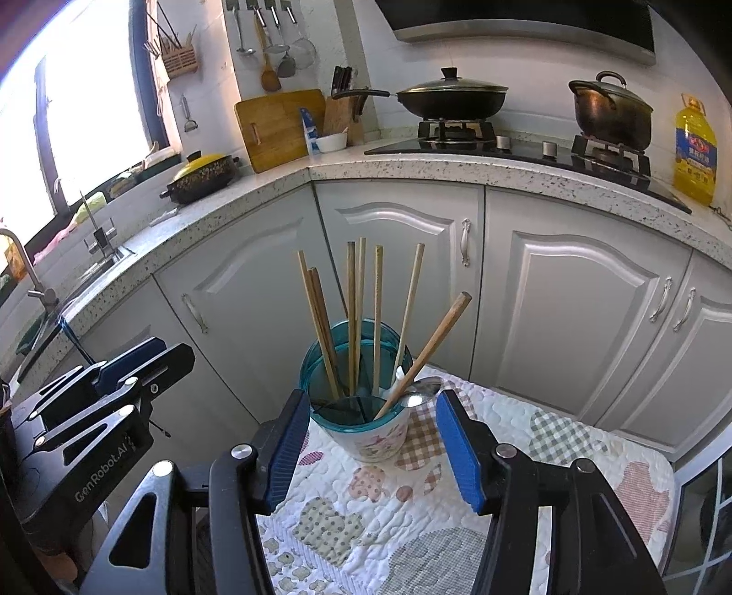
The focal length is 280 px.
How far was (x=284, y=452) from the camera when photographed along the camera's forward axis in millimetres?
85

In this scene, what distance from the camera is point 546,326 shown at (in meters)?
0.547

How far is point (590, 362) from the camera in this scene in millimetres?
515

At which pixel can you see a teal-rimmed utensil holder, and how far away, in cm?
(366, 430), 24.4 cm

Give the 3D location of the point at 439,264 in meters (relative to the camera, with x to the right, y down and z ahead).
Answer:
(0.163, -0.140, 0.627)

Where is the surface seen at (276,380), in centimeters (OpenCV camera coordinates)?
(-27.8, 16.6, 80.0)

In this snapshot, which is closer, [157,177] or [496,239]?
[496,239]

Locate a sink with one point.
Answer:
(85, 283)

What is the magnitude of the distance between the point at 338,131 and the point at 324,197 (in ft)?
1.308

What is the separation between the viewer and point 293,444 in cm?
9.4

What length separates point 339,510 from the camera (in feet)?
0.920

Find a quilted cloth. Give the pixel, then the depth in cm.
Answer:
(411, 527), 25.4 cm

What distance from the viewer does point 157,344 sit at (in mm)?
147

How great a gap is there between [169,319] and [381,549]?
21.86 inches

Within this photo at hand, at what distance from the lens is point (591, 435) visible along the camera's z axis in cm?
27.2

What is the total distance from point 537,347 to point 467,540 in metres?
0.508

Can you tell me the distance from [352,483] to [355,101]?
1.078 meters

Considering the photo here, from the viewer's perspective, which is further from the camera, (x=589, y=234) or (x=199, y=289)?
(x=199, y=289)

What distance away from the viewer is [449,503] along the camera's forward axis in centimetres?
26.8

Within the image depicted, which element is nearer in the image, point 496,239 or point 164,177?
point 496,239
